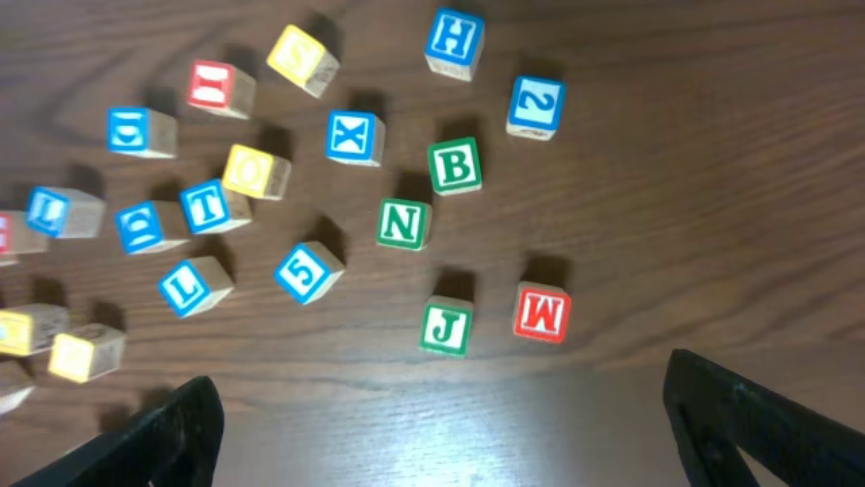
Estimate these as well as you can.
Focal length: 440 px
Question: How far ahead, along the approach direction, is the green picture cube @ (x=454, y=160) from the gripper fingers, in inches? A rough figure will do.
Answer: 8 in.

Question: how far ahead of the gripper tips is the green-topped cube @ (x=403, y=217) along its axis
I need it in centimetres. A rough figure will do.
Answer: 19 cm.

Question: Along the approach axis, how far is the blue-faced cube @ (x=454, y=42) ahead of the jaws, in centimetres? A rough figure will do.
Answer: 22 cm.

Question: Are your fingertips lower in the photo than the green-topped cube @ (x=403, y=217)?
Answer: Yes.

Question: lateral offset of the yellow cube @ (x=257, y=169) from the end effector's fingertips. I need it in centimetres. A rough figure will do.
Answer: Left: 11 cm.

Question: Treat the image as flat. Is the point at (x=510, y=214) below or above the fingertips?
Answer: Above.

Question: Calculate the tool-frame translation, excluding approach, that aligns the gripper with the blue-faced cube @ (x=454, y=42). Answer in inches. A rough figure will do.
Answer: Right: 1 in, up: 3 in.

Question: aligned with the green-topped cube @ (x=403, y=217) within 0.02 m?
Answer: No.

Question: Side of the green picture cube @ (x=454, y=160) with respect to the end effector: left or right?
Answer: Right.

